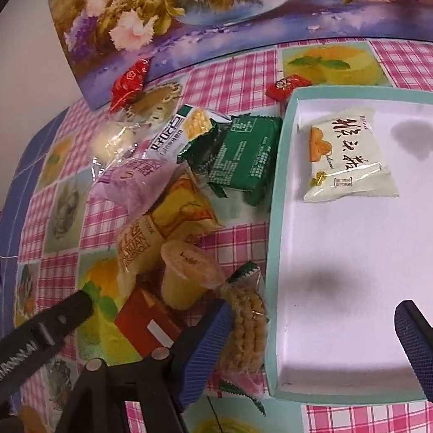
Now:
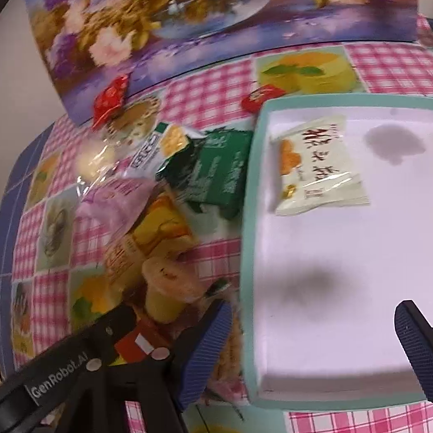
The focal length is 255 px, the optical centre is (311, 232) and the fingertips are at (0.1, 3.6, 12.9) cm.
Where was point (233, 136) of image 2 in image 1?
[259, 121]
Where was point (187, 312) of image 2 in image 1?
[205, 299]
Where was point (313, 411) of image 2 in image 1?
[332, 405]
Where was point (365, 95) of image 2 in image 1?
[392, 89]
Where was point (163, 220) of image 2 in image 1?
[184, 202]
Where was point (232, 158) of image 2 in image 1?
[260, 143]
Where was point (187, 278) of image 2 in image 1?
[207, 263]
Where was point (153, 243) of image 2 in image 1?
[173, 225]
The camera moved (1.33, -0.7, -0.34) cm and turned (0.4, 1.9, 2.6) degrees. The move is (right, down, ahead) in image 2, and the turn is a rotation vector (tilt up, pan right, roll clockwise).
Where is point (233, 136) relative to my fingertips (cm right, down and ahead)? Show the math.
In image 1: (259, 121)
Lens distortion: too large to triangulate
Depth by eye ≈ 19.7 cm
Right of the camera ≈ -6.6 cm
Down from the camera ≈ -8.1 cm
From the fingertips = (right, down, depth) - fingertips = (-6.6, -8.1, 19.7) - (0.1, 3.6, 12.9) = (-6.7, -11.7, 6.8) cm
Between the fingers? no
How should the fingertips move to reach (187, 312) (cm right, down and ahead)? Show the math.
In image 1: (205, 299)
Lens distortion: too large to triangulate
Depth by eye ≈ 15.6 cm
Right of the camera ≈ -8.6 cm
Down from the camera ≈ 5.6 cm
From the fingertips = (right, down, depth) - fingertips = (-8.6, 5.6, 15.6) - (0.1, 3.6, 12.9) = (-8.7, 2.0, 2.7) cm
Between the fingers? no
